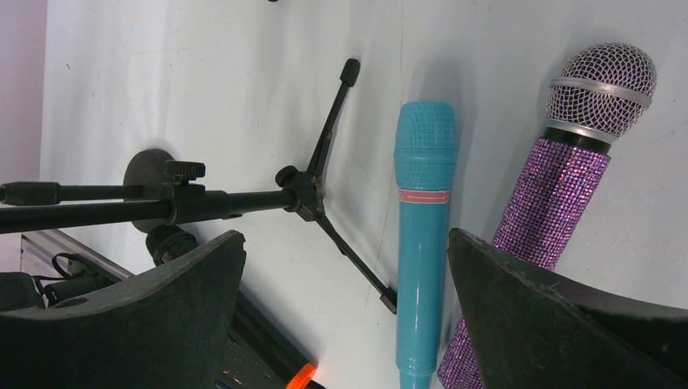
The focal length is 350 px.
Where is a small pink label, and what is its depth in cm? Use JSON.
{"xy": [409, 196], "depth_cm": 24.6}
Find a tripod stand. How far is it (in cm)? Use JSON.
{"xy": [165, 200], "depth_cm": 19.2}
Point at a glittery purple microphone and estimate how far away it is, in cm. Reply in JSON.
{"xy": [603, 85], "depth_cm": 18.0}
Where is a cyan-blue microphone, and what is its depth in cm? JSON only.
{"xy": [426, 150], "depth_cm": 23.4}
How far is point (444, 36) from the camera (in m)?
0.265
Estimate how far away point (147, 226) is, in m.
0.437
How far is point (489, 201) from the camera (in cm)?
25.5
